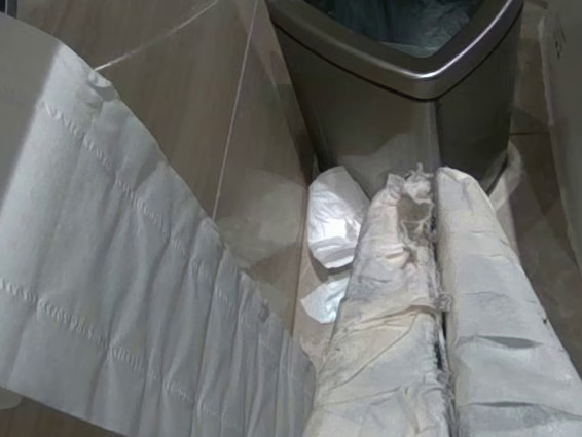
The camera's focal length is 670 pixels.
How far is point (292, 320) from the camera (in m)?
0.811
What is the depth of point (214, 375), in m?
0.301
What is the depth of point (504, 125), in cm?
76.8
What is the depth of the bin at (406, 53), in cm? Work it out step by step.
Real size: about 24.0 cm
Endpoints: (279, 41), (515, 64)
Apparent size = sqrt((515 - 279)^2 + (64 - 41)^2) = 237 px
Distance = focal length * real size / apparent size = 670 * 24.0 / 237 = 67.8 cm
